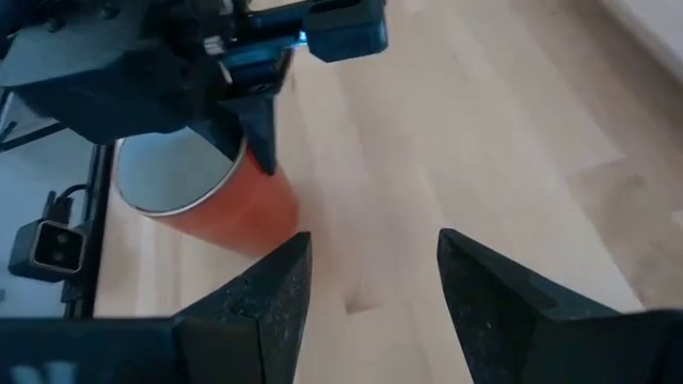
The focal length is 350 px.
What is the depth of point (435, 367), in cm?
23.1
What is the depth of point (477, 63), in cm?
33.3
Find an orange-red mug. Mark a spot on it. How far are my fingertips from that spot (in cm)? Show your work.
Where the fingertips would meet: at (377, 253), depth: about 10.9 cm
Orange-red mug: at (207, 193), depth: about 19.6 cm
Forward = object depth - fingertip depth = 19.6 - 10.9 = 8.7 cm
Right of the fingertips: about -8.7 cm
Down from the fingertips: about -1.9 cm
Straight-line distance = sqrt(forward^2 + right^2 + down^2) = sqrt(8.7^2 + (-8.7)^2 + (-1.9)^2) = 12.4 cm
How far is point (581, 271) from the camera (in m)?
0.234
